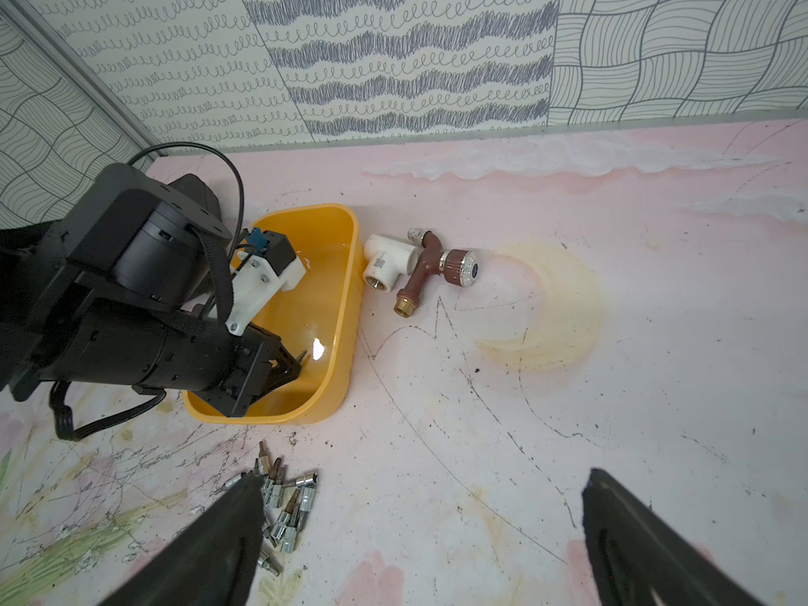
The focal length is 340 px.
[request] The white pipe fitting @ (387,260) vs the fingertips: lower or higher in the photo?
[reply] higher
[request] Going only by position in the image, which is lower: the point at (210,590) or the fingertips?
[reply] the point at (210,590)
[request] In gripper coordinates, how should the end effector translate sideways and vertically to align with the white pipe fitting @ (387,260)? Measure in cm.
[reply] left: 4.0 cm, down: 5.4 cm
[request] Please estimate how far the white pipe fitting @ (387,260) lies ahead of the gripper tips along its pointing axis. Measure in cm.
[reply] about 30.8 cm
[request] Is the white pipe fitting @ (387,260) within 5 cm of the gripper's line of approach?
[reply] nope
